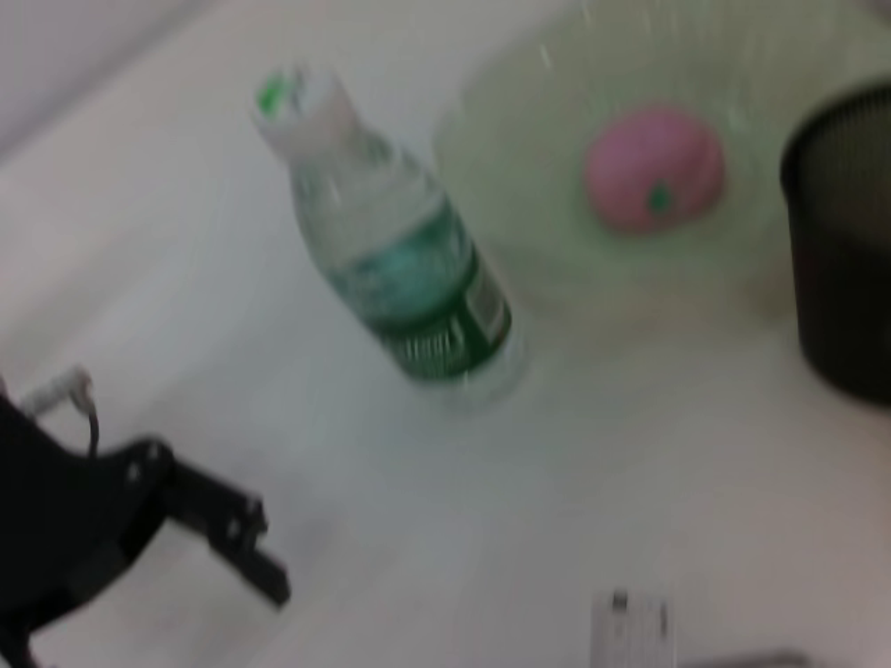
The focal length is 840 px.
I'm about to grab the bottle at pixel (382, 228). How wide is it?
0.053 m
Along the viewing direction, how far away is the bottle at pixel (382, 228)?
0.292 m
